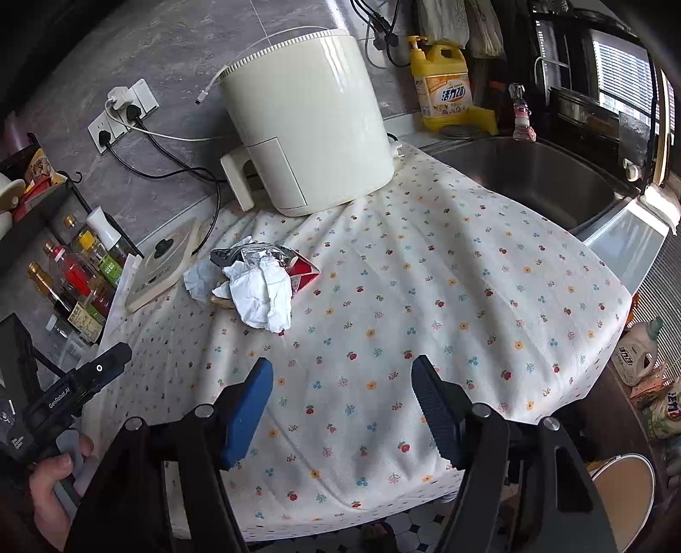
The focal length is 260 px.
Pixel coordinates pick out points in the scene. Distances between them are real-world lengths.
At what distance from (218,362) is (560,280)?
34.5 centimetres

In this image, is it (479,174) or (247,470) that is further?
(479,174)

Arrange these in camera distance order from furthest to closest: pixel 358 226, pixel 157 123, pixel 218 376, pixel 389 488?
pixel 157 123
pixel 358 226
pixel 218 376
pixel 389 488

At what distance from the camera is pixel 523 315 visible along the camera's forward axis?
0.566ft

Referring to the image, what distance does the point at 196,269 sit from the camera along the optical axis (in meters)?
0.33

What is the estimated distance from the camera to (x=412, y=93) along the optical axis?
471 millimetres

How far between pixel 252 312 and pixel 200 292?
0.424ft

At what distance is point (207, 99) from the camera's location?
37.0 centimetres

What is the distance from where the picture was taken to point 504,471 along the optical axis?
0.04 metres

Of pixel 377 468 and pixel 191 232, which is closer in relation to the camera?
pixel 377 468

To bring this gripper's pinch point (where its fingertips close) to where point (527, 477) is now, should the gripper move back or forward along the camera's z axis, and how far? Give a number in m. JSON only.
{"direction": "back", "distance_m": 0.081}

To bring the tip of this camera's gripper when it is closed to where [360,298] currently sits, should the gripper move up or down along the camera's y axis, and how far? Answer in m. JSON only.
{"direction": "up", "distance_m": 0.030}

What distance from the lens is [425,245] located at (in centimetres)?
26.7

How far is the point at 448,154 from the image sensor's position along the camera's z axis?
43.8 centimetres

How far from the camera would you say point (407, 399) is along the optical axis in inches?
6.73

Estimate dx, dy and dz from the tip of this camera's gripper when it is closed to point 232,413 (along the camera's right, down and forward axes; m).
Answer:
(-0.036, 0.003, -0.056)

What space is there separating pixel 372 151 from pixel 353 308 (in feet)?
0.73

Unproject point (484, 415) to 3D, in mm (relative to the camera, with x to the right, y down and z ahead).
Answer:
(45, 39, 66)

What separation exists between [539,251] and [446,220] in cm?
11.0

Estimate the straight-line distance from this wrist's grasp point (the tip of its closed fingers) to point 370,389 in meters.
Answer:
0.07

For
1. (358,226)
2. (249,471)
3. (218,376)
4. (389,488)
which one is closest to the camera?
(389,488)

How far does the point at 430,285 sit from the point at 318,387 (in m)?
0.13

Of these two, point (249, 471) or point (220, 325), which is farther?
point (220, 325)

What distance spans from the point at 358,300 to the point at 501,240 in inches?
6.23

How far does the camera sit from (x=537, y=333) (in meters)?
0.16

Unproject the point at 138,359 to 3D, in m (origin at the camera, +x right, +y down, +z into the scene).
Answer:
(-0.302, 0.102, 0.297)

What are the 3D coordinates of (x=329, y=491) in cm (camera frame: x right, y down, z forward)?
(-0.7, 13.8, 14.1)
